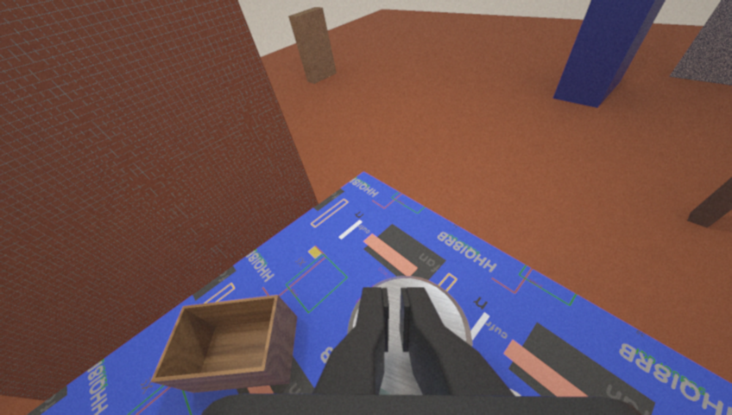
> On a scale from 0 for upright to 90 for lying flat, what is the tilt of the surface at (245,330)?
Roughly 90 degrees.
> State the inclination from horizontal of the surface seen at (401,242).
Roughly 0 degrees.
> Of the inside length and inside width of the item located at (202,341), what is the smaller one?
Roughly 5.6 centimetres.
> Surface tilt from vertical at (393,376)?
Roughly 90 degrees.
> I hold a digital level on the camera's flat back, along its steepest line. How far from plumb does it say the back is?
Roughly 47 degrees.
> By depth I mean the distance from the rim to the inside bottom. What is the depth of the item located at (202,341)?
Roughly 5.2 centimetres.
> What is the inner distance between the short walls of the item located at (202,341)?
Roughly 8.8 centimetres.
